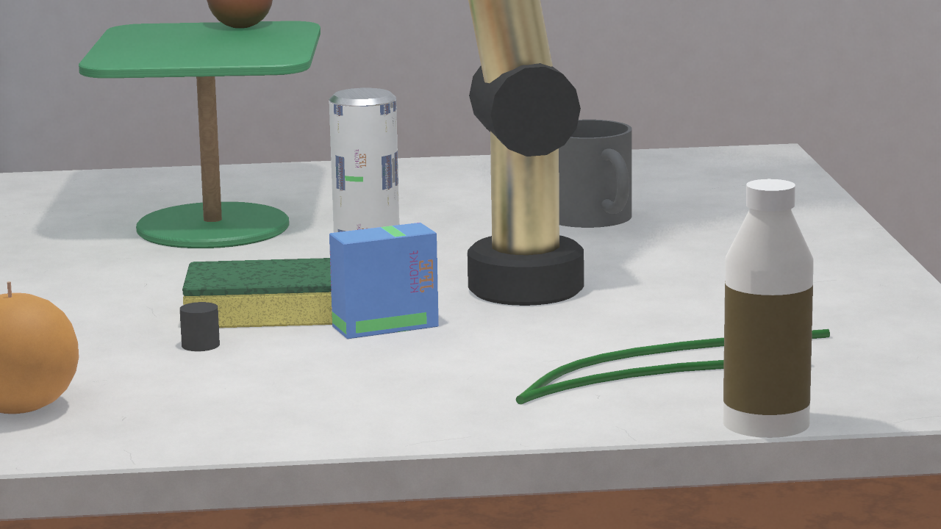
What depth would a depth sensor at the camera report for the can at <364, 159>? Use a full sentence.
Answer:
The photo places the can at <364, 159> at a depth of 181 centimetres.
What depth would a depth sensor at the camera report for the bottle at <768, 318>? Use a full sentence.
Answer:
The photo places the bottle at <768, 318> at a depth of 142 centimetres.
What depth would a depth sensor at the camera report for the cap at <199, 326>? Use a full sentence.
Answer:
The photo places the cap at <199, 326> at a depth of 162 centimetres.
